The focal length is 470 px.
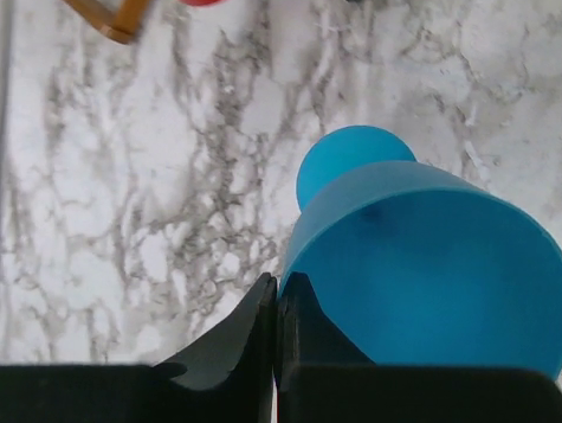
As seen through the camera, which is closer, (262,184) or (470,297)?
(470,297)

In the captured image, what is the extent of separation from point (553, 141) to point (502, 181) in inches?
1.81

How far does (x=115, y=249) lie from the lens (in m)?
0.545

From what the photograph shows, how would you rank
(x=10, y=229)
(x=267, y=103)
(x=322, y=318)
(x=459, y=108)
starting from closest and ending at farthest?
(x=322, y=318), (x=459, y=108), (x=267, y=103), (x=10, y=229)

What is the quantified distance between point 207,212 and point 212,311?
10.6 centimetres

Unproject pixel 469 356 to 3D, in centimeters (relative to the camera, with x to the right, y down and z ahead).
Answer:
(6.7, 5.1, 15.9)

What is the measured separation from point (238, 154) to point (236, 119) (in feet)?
0.111

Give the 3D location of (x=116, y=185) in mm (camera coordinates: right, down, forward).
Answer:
(-184, -29, 530)

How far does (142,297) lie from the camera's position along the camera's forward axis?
1.761 ft

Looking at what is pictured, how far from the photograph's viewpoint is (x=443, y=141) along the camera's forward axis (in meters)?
0.373

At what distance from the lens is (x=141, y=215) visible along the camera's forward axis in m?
0.521

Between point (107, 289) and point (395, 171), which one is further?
point (107, 289)

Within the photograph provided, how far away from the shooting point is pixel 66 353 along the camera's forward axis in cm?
60.8

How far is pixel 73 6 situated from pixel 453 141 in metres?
0.384

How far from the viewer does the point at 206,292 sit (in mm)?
497

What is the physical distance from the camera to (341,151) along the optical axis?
0.886 ft

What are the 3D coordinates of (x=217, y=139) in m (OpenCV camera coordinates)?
(-0.063, -0.071, 0.465)

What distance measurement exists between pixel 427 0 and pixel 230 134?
0.211 metres

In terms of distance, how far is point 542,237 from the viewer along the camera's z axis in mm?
130

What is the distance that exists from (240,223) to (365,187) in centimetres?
33.4

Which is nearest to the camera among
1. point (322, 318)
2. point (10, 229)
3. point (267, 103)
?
point (322, 318)

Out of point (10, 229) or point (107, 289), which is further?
point (10, 229)

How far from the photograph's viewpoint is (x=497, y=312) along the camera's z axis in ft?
0.510
